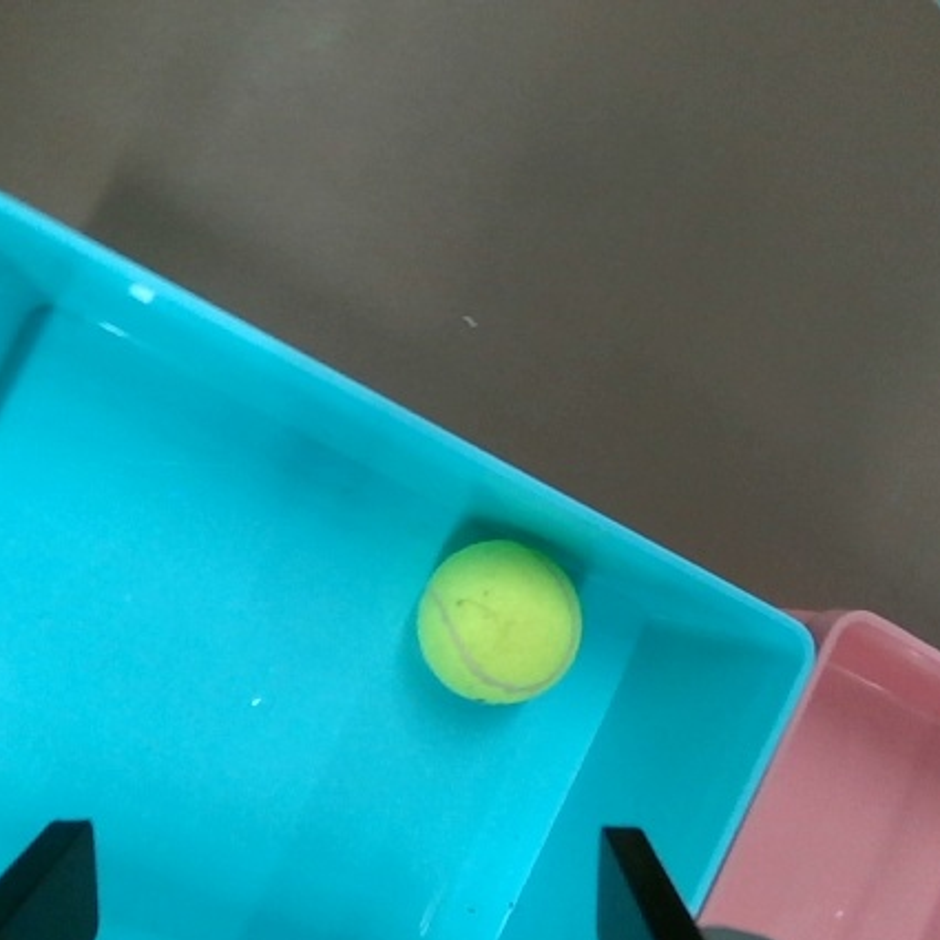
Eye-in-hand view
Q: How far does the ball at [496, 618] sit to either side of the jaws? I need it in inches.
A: Right by 1.7 in.
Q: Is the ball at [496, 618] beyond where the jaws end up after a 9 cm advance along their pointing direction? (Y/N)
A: Y.
